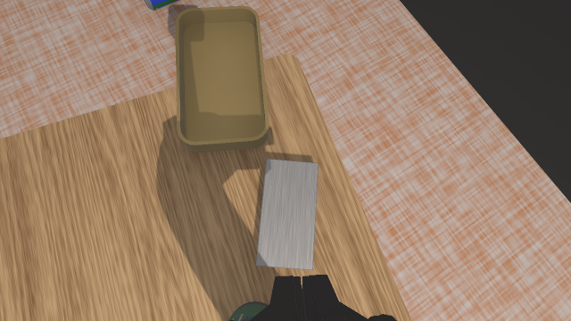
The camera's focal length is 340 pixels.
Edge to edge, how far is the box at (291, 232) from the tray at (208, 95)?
0.9 in
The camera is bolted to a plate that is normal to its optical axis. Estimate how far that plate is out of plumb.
73°
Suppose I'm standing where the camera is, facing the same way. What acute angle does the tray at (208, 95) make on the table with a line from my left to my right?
84°
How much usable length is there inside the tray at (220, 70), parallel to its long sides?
6.5 in
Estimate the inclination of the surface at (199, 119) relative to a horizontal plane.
0°
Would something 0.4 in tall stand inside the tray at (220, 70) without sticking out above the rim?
yes
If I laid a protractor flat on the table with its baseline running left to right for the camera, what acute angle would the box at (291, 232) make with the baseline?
86°
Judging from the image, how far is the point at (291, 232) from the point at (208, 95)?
7.3 in
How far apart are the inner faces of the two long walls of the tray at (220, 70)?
3.5 in
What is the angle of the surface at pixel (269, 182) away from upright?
89°
